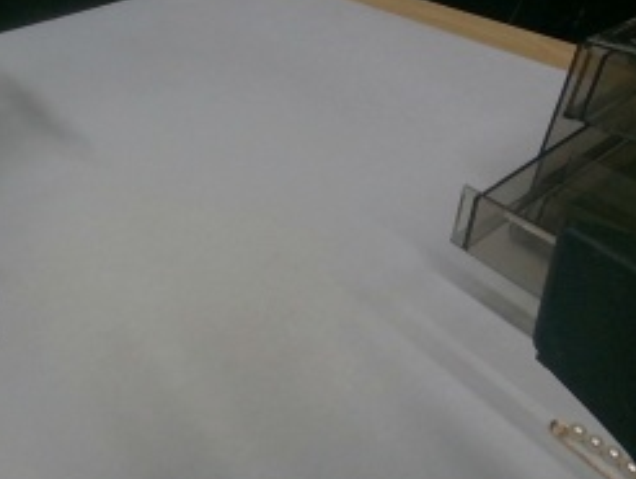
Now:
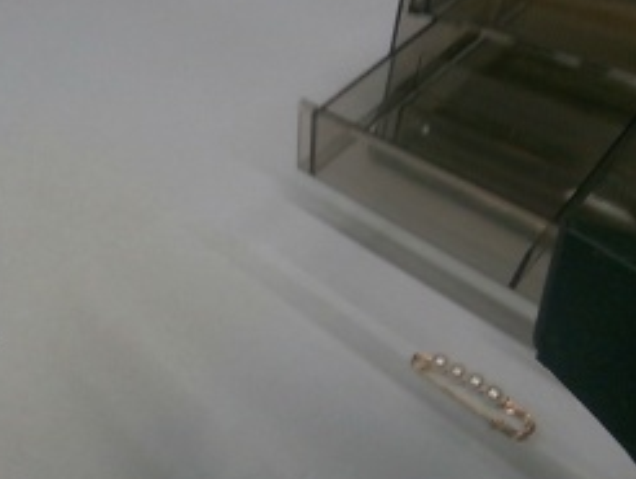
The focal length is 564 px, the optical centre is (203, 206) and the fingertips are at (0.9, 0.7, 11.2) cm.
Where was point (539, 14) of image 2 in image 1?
out of view
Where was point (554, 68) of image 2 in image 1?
out of view
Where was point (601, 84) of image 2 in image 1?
out of view
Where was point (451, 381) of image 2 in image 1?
[589, 450]
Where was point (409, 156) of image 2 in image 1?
[550, 237]
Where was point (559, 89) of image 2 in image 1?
out of view
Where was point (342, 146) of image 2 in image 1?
[495, 225]
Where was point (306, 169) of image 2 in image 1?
[459, 243]
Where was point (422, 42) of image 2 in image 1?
[572, 144]
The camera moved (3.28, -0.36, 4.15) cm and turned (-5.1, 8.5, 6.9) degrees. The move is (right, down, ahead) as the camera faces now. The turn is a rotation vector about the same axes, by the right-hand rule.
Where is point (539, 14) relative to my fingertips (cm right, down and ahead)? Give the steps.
In image 1: out of view, so can't triangulate
Estimated depth: about 17.5 cm
Right of the camera = (x - centre x) * depth / focal length = (539 - 203) * 17.5 / 564 = 10.4 cm
Down from the camera = (y - centre y) * depth / focal length = (14 - 206) * 17.5 / 564 = -6.0 cm
Offset = (right, down, depth) - fingertips = (10.4, -6.0, 17.5) - (0.9, 0.7, 11.2) = (9.5, -6.7, 6.3) cm
Between the fingers? no
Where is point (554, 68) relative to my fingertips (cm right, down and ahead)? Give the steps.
In image 1: out of view, so can't triangulate
Estimated depth: about 17.9 cm
Right of the camera: about 11.3 cm
Down from the camera: about -4.4 cm
Offset = (right, down, depth) - fingertips = (11.3, -4.4, 17.9) - (0.9, 0.7, 11.2) = (10.4, -5.1, 6.7) cm
Between the fingers? no
